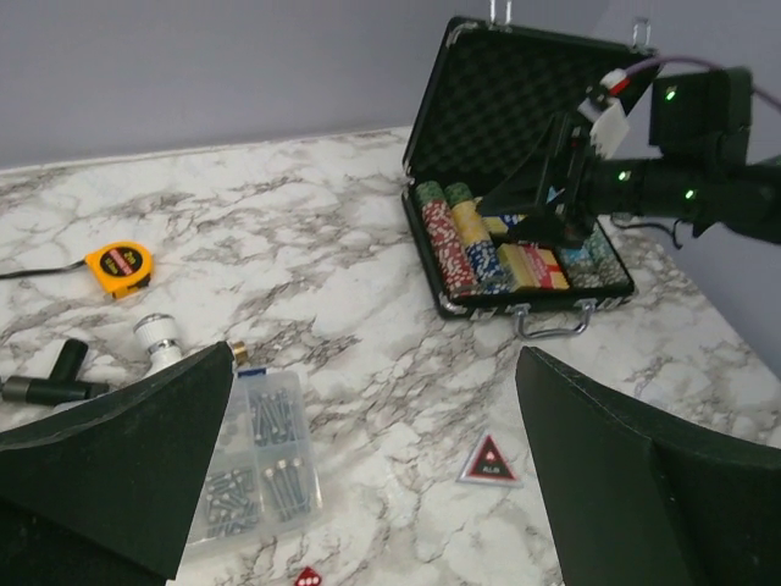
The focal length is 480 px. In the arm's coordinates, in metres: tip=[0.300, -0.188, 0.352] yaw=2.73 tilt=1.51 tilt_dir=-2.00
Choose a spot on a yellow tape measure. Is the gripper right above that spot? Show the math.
Yellow tape measure: at (123, 265)
Spot straight below the gripper: (284, 543)
Offset right in the picture ≈ -0.199 m
Offset up in the picture ≈ 0.247 m
Picture right, in the arm's axes = (cos(yaw), sin(yaw)) = (cos(2.73), sin(2.73)) = (-0.916, 0.400)
Picture up, in the arm's axes = (-sin(yaw), cos(yaw)) = (-0.400, -0.916)
Move = offset right × picture right + offset up × picture up = -0.199 × (-0.916, 0.400) + 0.247 × (-0.400, -0.916) = (0.083, -0.306) m
Target = tip + move = (0.300, -0.188) + (0.083, -0.306) = (0.383, -0.494) m
Distance to move = √(0.083² + (-0.306)²) = 0.317 m
Lined up (within 0.02 m)? 0.317 ≥ 0.02, so no
